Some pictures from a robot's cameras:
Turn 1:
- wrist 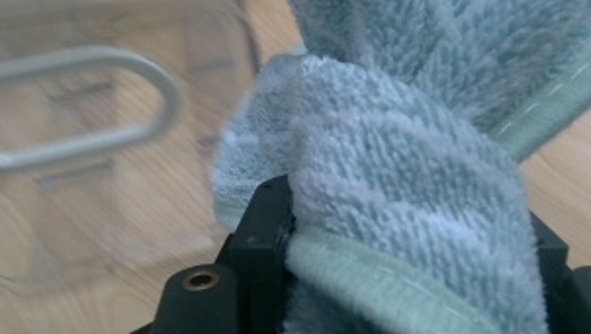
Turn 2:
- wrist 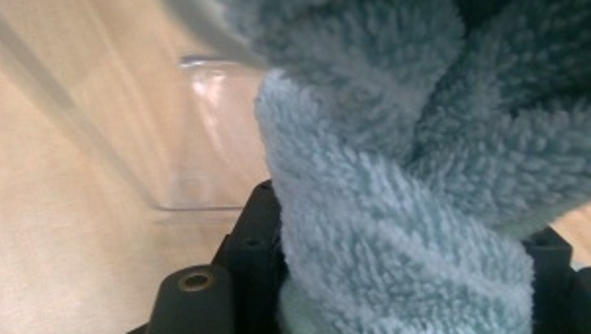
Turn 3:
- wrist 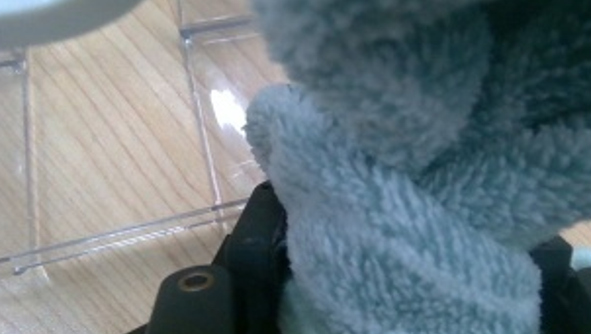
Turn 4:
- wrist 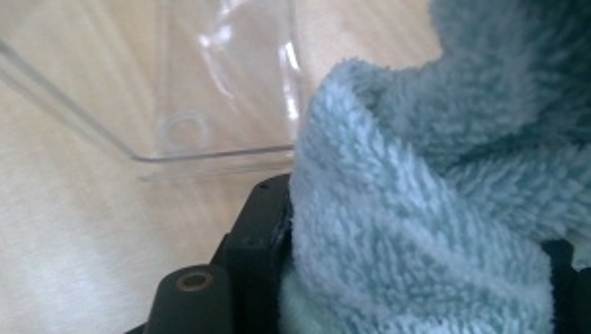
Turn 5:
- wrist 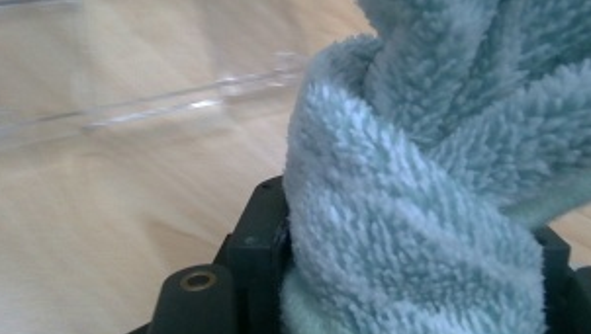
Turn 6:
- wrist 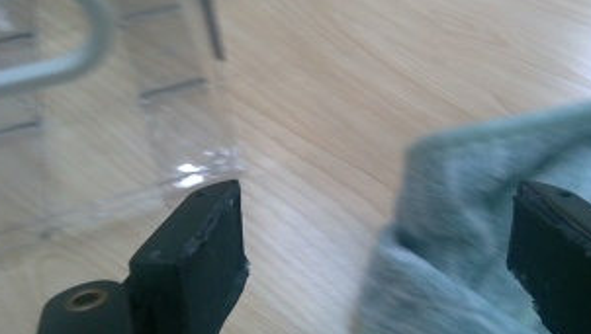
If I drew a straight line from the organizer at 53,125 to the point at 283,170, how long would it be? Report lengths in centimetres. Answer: 13.6
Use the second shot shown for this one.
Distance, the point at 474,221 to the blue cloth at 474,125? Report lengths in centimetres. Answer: 1.4
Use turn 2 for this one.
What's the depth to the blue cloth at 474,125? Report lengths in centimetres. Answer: 5.6
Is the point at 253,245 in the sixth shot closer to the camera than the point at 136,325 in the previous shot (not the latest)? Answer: no
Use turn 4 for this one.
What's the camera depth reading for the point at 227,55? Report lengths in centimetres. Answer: 14.5
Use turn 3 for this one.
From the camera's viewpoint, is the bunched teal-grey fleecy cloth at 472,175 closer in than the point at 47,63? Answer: yes
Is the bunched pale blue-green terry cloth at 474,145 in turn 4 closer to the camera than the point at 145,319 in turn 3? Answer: yes
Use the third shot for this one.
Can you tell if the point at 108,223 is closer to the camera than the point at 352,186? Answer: no
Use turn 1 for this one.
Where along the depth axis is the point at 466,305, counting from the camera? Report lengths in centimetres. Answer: 6.1
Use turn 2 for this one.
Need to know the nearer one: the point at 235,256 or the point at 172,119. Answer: point at 235,256
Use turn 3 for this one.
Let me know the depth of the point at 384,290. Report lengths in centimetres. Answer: 6.1
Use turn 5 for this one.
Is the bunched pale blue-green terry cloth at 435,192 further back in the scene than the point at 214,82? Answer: no
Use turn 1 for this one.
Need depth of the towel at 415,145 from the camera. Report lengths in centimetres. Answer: 6.7
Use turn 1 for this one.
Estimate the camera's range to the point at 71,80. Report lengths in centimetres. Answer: 35.1
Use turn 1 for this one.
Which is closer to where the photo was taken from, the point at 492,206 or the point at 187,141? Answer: point at 492,206
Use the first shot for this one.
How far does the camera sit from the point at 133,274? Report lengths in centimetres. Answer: 23.9
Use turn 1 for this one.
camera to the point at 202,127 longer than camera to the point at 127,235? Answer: yes
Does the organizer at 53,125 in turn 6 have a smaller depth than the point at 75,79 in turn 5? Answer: no
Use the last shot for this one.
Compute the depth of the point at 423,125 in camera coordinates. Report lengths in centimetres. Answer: 24.6
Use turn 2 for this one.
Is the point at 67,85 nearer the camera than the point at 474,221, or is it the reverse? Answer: point at 474,221
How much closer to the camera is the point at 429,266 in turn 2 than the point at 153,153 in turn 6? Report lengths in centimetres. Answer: 18.6
